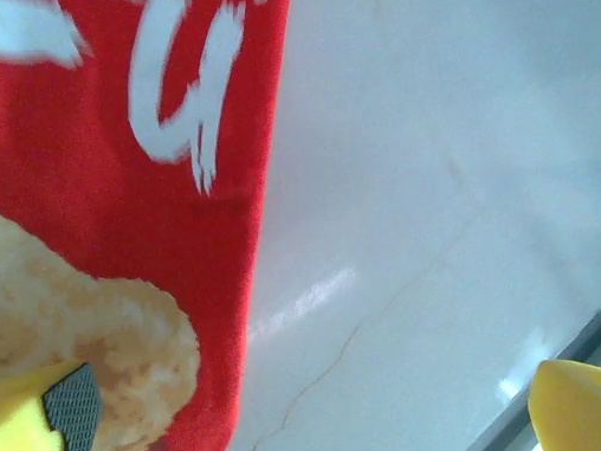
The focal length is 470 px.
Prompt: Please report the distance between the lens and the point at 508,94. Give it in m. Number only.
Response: 0.216

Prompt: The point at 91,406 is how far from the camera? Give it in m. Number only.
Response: 0.095

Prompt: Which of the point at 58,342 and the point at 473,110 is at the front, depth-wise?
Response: point at 58,342

